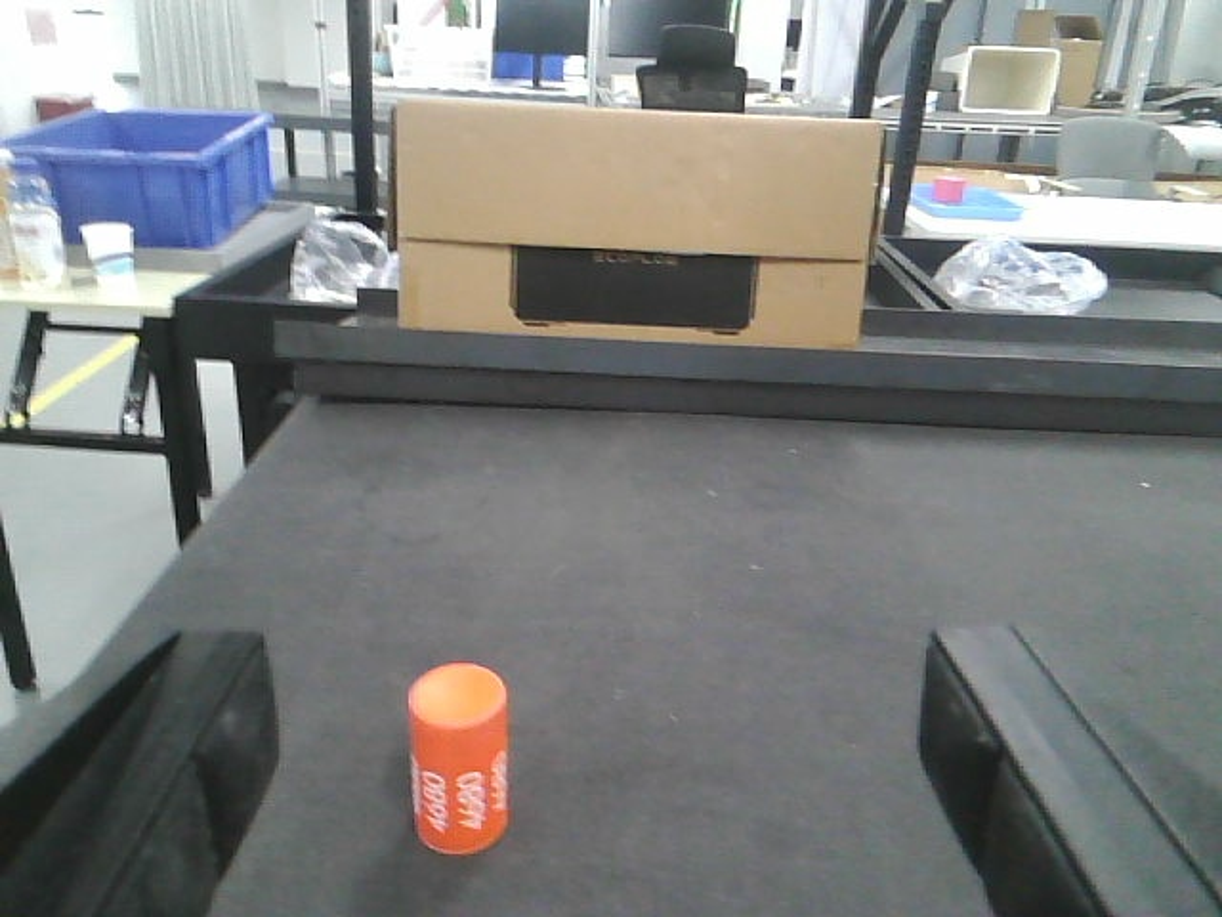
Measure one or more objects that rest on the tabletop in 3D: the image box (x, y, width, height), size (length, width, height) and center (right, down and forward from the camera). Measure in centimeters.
- orange cylindrical bottle: [407, 663, 101, 191]; [4.4, 3.9, 8.0]; [-7.4, 14.8, 46.6] cm

